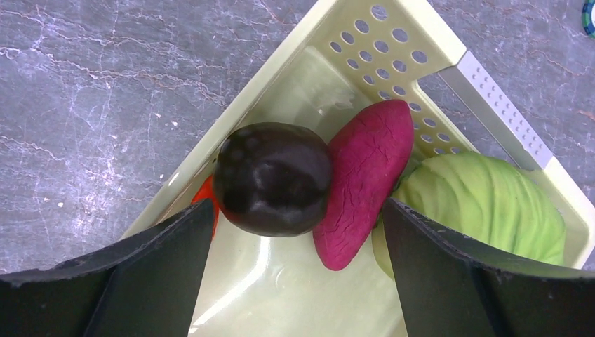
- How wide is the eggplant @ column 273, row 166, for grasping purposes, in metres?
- 0.058 metres
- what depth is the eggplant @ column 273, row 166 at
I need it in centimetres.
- 14.4 centimetres
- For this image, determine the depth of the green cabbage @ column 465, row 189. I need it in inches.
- 5.8 inches
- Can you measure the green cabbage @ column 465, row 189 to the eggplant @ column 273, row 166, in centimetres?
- 9.4 centimetres
